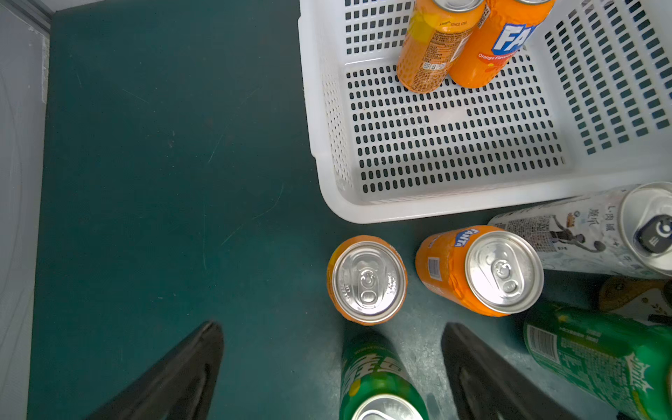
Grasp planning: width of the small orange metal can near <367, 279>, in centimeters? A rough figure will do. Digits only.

6

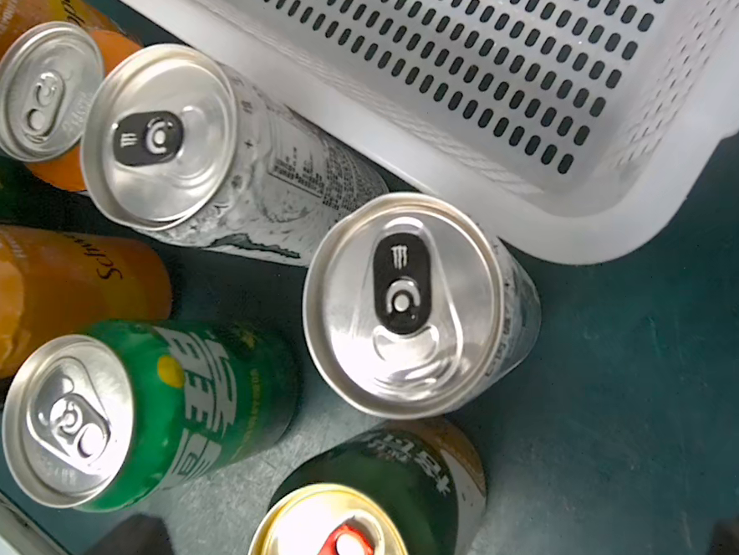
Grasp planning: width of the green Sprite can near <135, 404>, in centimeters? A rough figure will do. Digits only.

6

